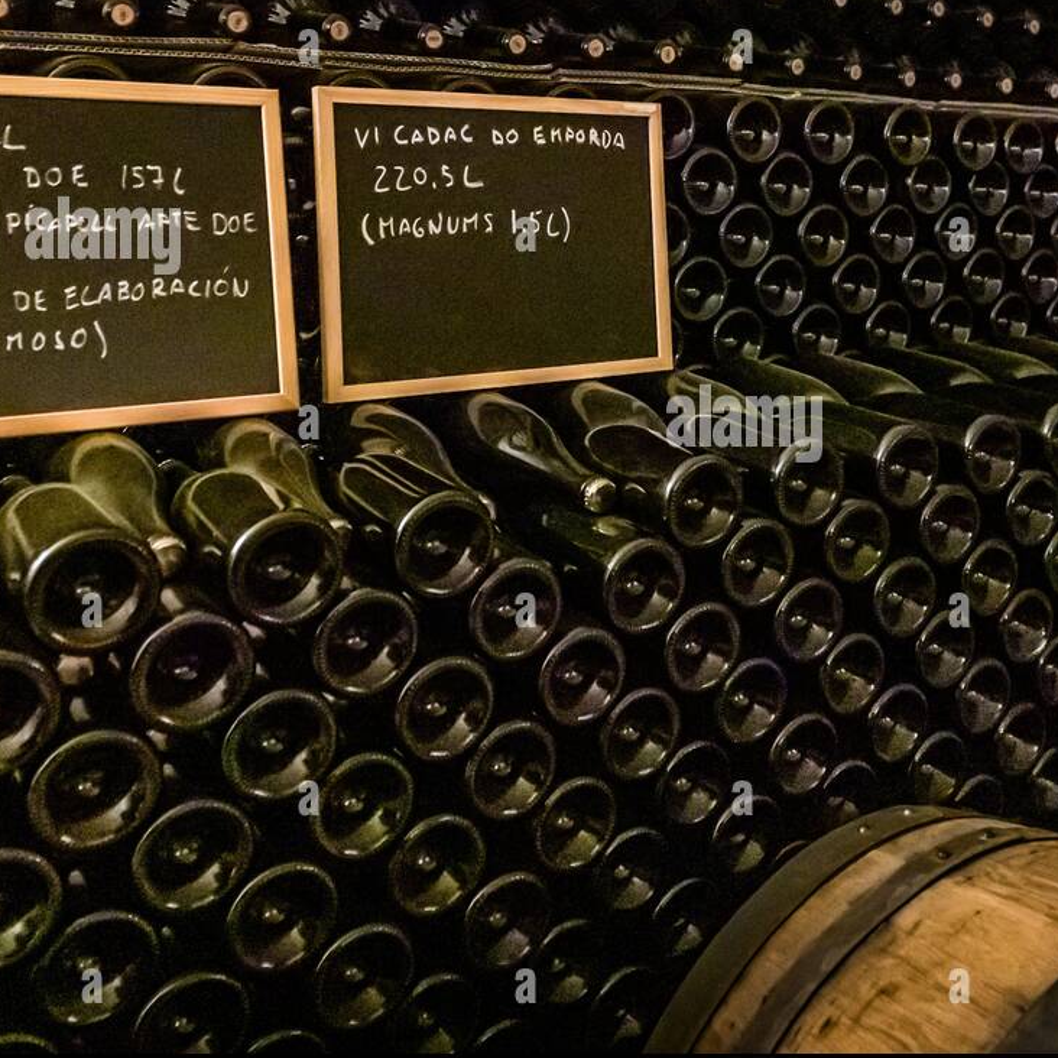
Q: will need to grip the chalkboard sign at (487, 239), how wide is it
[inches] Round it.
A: roughly 14 inches
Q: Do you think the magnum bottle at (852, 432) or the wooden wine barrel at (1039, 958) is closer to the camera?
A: the wooden wine barrel
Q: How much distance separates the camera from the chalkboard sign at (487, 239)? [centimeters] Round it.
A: roughly 168 centimeters
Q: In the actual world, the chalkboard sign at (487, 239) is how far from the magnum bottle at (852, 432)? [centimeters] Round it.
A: roughly 45 centimeters
